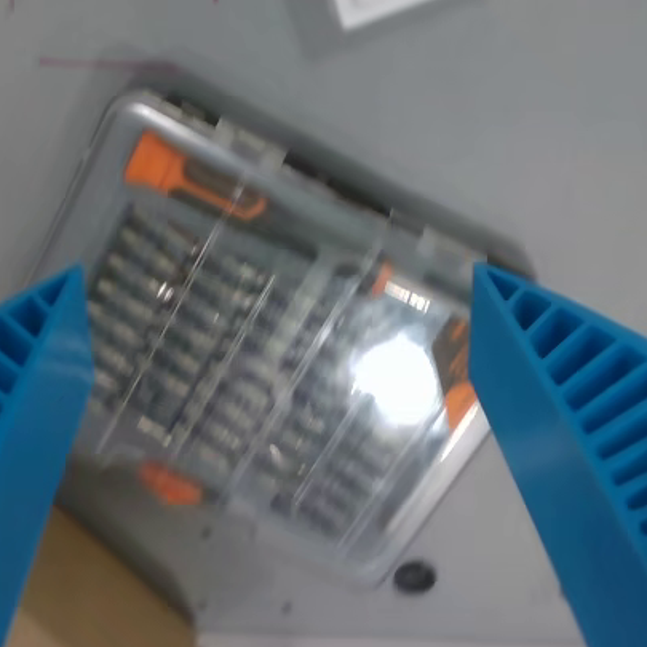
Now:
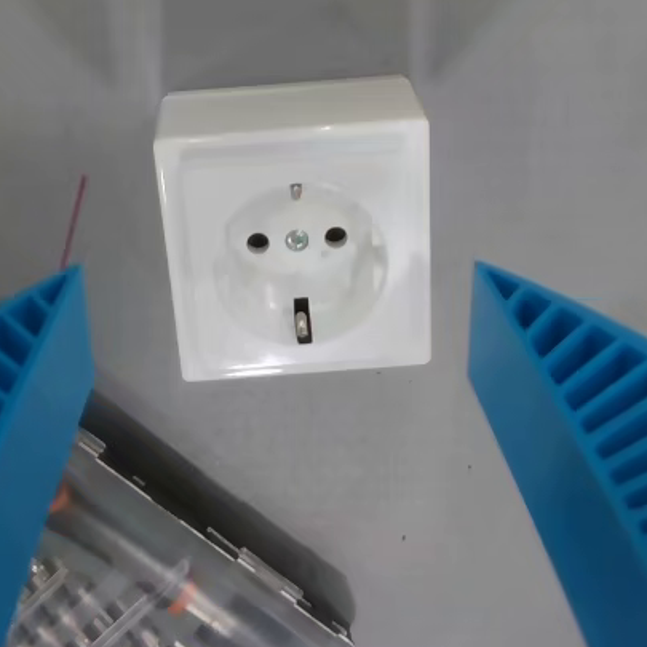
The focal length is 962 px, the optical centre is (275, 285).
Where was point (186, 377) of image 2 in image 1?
[344, 24]
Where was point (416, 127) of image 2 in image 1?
out of view
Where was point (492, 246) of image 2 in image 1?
out of view
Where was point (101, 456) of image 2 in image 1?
[286, 160]
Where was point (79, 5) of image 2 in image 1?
out of view
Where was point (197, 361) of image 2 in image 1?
[352, 1]
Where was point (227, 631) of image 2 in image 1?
[427, 303]
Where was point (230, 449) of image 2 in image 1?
[392, 142]
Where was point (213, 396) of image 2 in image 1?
[366, 93]
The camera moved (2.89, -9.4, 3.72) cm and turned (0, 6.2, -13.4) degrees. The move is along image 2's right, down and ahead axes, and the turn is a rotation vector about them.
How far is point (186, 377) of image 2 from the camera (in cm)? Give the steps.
Same point in image 1: (344, 24)
Lens distortion: small
Without the rotation = (344, 24) rotated by (0, -6.2, 13.4) degrees = (299, 36)
Disparity in y = 36 - 377 = -341 px
Pixels from centre = 36 - 285 = -249 px
Depth = (focal length * move down - pixels from centre * move ahead) / disparity = (962 * (-9.4) - (-249) * 3.72) / (-341) = (-9042.8 - (-926.28)) / (-341) = -8116.52 / (-341) = 23.8 cm
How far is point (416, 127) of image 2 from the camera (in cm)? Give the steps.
Same point in image 1: out of view, so can't triangulate
Depth by eye ~ 21.0 cm
